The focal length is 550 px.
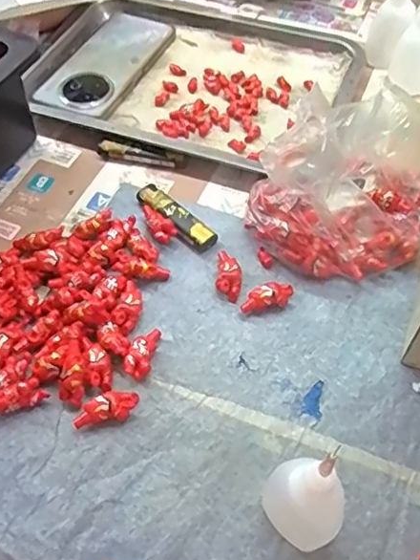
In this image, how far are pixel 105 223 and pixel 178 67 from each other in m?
0.217

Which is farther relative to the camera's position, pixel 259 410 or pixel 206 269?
pixel 206 269

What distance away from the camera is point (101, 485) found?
33.4 cm

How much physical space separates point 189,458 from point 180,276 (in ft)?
0.460

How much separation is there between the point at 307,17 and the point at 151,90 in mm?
211

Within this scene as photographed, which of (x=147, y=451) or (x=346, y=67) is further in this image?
(x=346, y=67)

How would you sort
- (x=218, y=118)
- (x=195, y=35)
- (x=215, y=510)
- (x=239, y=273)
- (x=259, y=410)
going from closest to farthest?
1. (x=215, y=510)
2. (x=259, y=410)
3. (x=239, y=273)
4. (x=218, y=118)
5. (x=195, y=35)

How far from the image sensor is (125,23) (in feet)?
1.951

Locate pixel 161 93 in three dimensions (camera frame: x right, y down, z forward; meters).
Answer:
(-0.047, -0.183, 0.543)

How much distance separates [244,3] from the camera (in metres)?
0.633

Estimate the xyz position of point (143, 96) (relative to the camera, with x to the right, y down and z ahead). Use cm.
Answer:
(-6.5, -17.9, 54.2)

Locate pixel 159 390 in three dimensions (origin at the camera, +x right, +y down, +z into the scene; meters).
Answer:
(-0.034, 0.075, 0.369)

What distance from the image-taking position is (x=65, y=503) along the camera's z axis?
0.329 metres

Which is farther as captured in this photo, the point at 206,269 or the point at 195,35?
the point at 195,35

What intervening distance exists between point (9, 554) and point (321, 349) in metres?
0.233

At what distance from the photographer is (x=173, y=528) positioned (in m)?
0.319

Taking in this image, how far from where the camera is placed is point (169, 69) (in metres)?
0.561

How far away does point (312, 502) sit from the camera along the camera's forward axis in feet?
0.875

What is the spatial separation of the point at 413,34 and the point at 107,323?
0.378 metres

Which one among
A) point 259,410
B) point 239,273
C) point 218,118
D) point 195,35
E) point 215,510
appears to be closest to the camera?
point 215,510

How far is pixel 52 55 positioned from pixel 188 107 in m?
0.167

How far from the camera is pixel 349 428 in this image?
1.146 feet

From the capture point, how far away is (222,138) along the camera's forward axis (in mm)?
507
